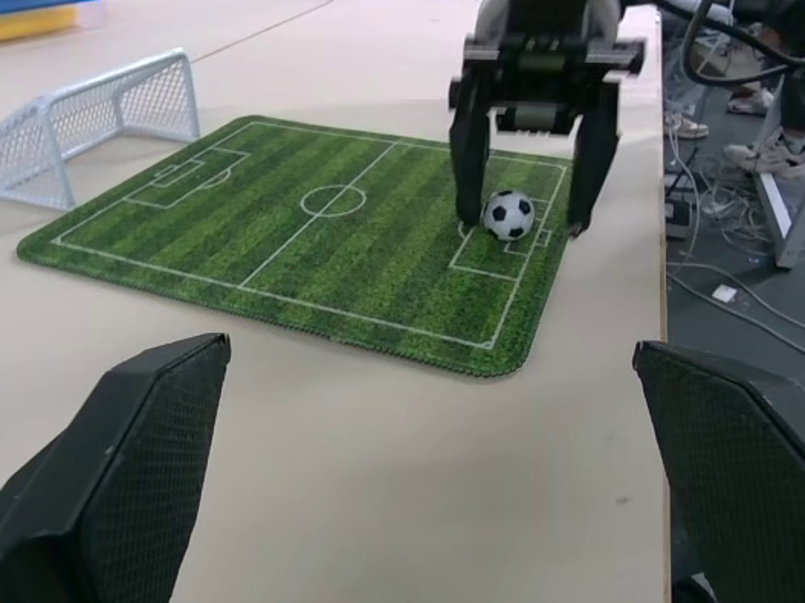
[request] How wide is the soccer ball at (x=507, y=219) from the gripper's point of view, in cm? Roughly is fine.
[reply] 2 cm
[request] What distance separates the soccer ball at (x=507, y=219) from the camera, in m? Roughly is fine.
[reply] 0.26 m
